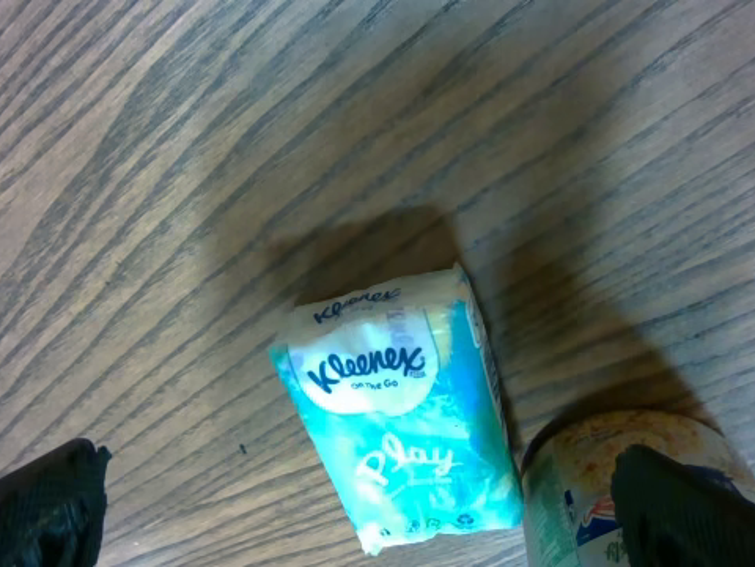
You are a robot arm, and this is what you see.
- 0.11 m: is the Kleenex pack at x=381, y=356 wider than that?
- No.
